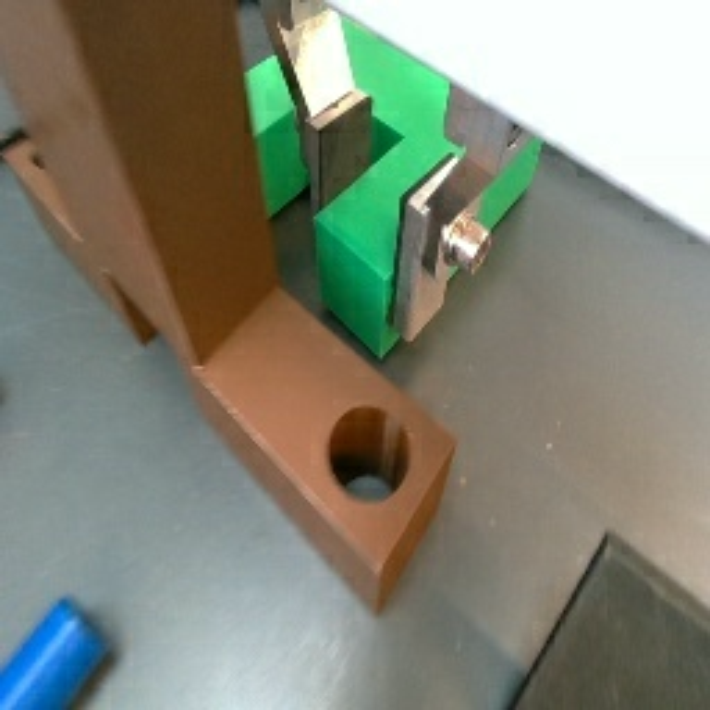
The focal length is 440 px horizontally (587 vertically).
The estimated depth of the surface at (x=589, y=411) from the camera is 14.0 centimeters.
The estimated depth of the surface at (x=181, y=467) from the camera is 13.4 centimeters.
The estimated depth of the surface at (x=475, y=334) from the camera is 15.6 centimeters.
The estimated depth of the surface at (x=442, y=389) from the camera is 14.5 centimeters.
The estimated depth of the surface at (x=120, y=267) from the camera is 11.7 centimeters.
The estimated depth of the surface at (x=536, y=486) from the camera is 12.9 centimeters.
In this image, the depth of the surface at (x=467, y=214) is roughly 11.9 centimeters.
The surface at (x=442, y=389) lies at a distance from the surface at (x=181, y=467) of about 8.6 centimeters.
